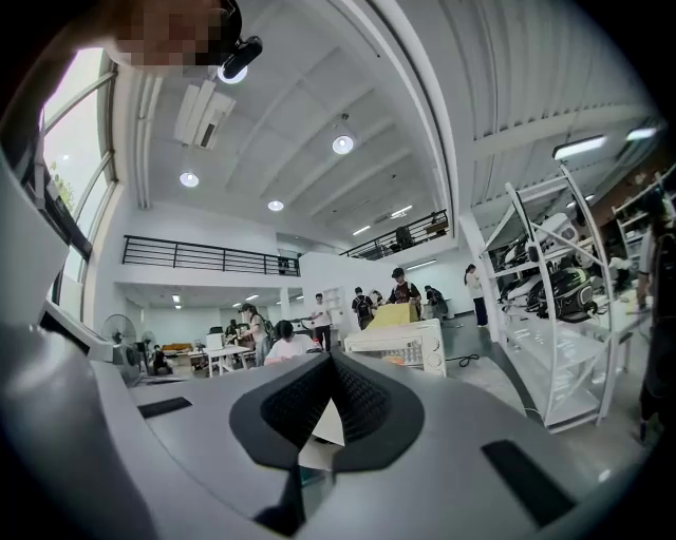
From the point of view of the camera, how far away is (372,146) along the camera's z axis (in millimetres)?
3963

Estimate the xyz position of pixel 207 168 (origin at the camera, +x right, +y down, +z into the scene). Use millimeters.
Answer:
(-3602, -2959, 3294)

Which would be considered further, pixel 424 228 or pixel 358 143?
pixel 424 228

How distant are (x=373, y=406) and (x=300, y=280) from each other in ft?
18.62

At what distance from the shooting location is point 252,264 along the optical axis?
441.1 cm

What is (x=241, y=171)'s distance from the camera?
3857 mm

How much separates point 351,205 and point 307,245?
8.196 feet

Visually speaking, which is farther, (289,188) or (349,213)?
(349,213)

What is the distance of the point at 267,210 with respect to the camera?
206.98 inches

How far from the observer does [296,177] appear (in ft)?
15.36

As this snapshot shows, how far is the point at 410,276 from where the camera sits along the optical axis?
17.643 feet

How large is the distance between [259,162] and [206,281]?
355.9cm

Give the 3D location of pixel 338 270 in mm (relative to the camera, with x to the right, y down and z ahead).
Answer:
(132, -43, 4920)

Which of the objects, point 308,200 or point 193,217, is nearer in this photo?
point 193,217

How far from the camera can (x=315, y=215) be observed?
253.88 inches

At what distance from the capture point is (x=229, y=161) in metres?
3.44

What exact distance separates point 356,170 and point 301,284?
439.2cm

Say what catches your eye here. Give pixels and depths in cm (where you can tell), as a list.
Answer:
- shelving (554, 343)
- toaster oven (407, 345): 57.9 cm
